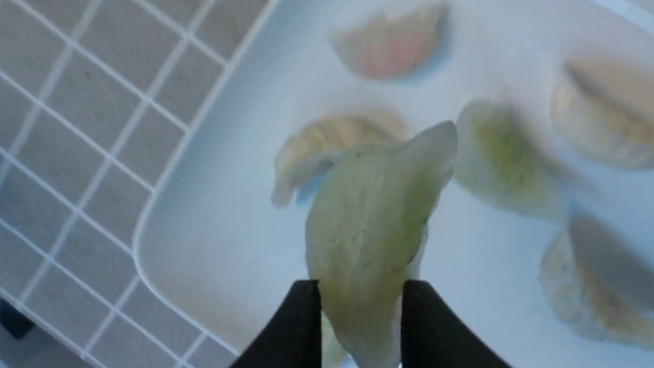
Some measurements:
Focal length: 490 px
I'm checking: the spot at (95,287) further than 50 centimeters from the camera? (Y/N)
N.
